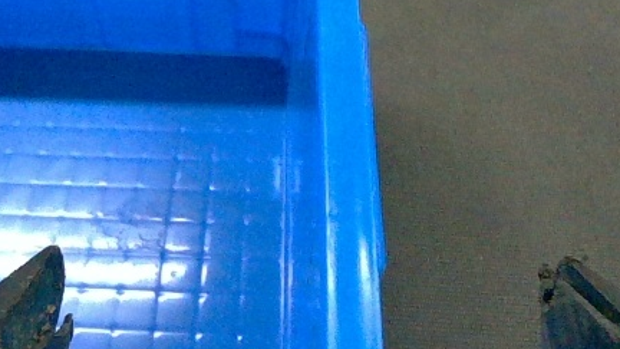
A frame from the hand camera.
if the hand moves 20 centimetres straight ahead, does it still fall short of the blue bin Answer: yes
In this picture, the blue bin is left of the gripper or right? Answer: left
